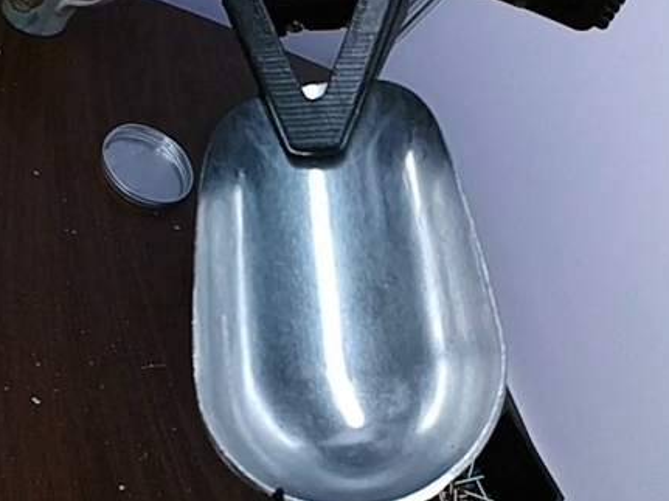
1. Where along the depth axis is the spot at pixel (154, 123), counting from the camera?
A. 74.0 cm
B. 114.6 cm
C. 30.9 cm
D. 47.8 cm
D. 47.8 cm
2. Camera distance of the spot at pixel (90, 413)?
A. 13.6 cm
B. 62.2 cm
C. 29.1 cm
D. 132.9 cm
C. 29.1 cm
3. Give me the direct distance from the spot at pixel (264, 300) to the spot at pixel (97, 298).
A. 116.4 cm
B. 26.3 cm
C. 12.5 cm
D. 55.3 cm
B. 26.3 cm
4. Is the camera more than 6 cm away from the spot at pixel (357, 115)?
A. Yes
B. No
A. Yes
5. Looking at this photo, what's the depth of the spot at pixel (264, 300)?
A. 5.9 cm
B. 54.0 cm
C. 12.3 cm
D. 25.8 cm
C. 12.3 cm
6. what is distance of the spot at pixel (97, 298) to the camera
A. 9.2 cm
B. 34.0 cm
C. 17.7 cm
B. 34.0 cm
